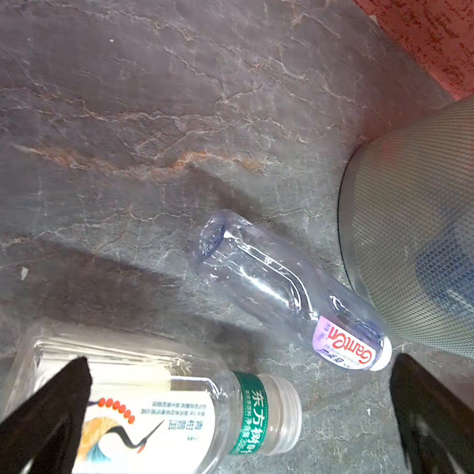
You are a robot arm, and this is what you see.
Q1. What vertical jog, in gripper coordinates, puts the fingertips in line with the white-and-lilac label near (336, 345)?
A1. Move 9.4 centimetres down.

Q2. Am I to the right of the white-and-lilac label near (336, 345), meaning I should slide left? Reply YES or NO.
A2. NO.

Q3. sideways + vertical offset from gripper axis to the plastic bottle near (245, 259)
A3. You'd move 0.5 centimetres right and 2.8 centimetres down.

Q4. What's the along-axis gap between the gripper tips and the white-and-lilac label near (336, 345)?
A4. It's 8.7 centimetres.

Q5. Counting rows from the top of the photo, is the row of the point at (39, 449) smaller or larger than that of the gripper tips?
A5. The row number is larger for the point at (39, 449).

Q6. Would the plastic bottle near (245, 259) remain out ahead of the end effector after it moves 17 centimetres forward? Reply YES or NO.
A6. NO.

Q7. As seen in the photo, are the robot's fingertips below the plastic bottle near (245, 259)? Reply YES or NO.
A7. YES.

